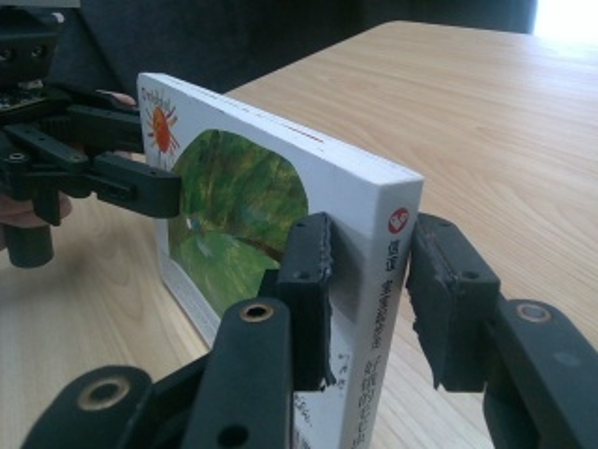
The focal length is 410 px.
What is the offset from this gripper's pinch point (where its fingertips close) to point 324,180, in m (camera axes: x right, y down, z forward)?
(-0.013, -0.019, -0.017)

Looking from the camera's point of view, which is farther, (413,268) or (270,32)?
(270,32)

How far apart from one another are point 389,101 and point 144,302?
0.951ft

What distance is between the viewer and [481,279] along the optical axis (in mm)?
70

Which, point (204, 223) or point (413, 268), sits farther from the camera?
point (204, 223)

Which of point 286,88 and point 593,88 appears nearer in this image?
point 593,88

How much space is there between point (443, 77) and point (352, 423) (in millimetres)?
393

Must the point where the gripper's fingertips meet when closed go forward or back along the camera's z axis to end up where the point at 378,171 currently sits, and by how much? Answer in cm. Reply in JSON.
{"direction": "back", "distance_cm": 2.3}

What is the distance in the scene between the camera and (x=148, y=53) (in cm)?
109.5

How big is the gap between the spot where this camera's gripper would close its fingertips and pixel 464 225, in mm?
156

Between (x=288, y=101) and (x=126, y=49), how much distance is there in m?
0.792

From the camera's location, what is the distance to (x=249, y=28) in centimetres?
121.4

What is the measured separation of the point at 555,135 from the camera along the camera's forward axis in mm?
290

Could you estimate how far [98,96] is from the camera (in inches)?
9.99

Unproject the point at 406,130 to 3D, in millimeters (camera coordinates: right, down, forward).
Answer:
(95, -83, 350)

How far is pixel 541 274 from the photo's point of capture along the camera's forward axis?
20.1 cm

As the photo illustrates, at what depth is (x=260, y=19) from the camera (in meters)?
1.219

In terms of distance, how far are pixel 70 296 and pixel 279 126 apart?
23.6 centimetres

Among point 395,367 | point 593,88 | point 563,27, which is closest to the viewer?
point 395,367

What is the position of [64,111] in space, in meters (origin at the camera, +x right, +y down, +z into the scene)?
(-0.132, -0.064, 0.242)

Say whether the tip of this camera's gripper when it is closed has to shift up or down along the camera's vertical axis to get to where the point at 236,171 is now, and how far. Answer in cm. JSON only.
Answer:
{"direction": "up", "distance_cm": 2.7}

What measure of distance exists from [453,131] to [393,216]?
10.90 inches

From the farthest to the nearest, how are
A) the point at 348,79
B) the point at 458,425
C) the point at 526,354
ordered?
1. the point at 348,79
2. the point at 458,425
3. the point at 526,354

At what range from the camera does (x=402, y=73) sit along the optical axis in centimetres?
45.1

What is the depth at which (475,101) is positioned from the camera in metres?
0.359

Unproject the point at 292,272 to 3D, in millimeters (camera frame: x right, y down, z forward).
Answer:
(-1, 9, 75)

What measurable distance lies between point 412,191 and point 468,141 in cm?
26.0
